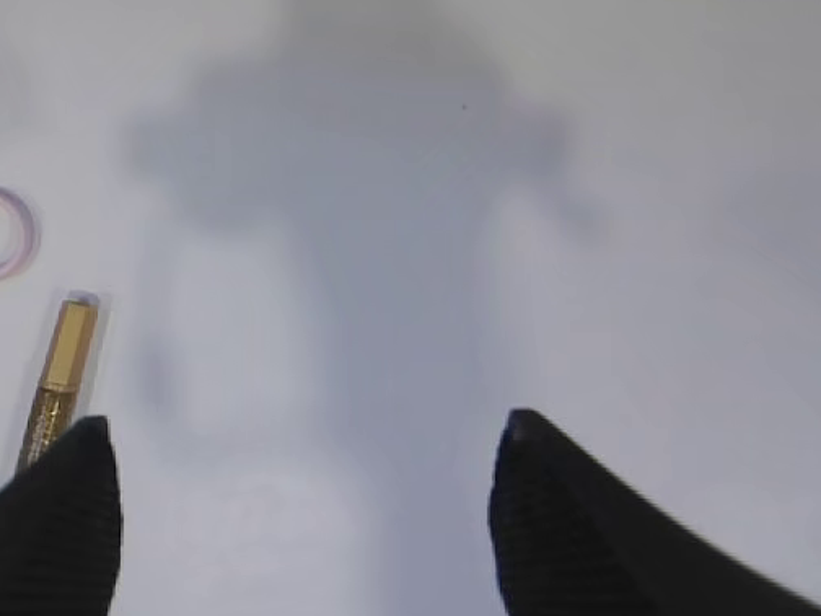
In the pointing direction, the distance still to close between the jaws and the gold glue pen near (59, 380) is 15.2 centimeters.
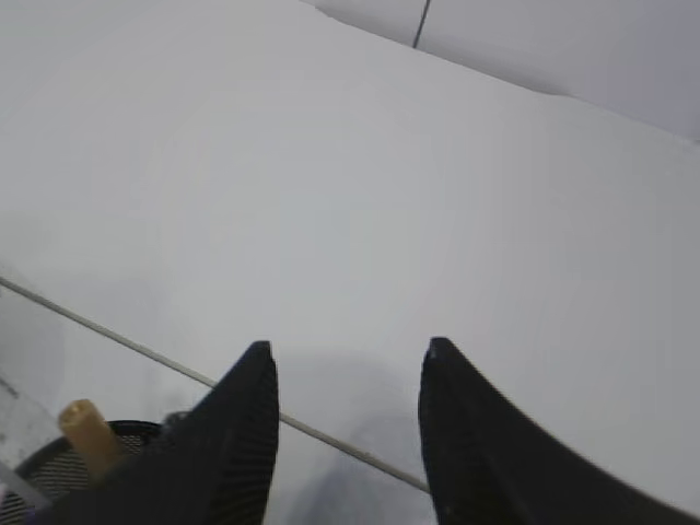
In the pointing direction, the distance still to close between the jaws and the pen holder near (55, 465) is 4.5 centimeters.
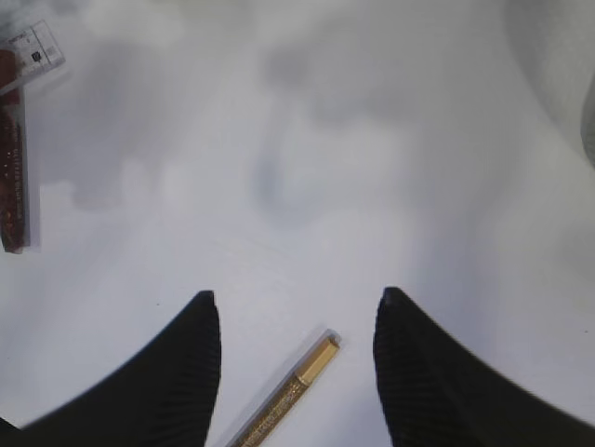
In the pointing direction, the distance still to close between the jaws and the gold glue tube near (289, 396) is 12.4 centimeters.
